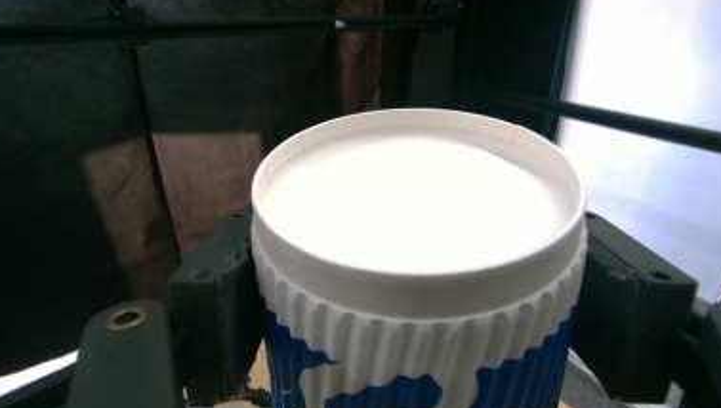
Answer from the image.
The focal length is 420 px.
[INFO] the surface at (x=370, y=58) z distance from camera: 1.321 m
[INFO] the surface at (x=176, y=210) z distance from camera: 1.218 m
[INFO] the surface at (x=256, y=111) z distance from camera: 1.205 m
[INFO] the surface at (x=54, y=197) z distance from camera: 1.016 m
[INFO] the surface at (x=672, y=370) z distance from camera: 0.068 m
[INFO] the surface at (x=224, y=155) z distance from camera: 1.218 m
